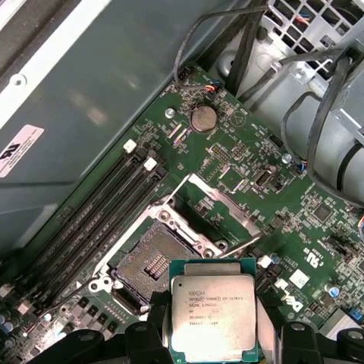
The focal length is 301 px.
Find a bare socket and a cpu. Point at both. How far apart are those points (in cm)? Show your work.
Bare socket: at (151, 261), depth ≈ 24.2 cm
Cpu: at (212, 317), depth ≈ 14.5 cm
Offset in the image plane ≈ 4.4 cm
Depth offset = 24.2 - 14.5 = 9.7 cm
Total distance = √(offset in the image plane² + depth offset²) = √(4.4² + 9.7²) = 10.7 cm
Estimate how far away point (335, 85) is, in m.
0.168
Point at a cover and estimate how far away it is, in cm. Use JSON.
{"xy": [214, 207], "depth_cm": 24.3}
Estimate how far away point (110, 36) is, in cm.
12.6
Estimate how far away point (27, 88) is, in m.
0.093
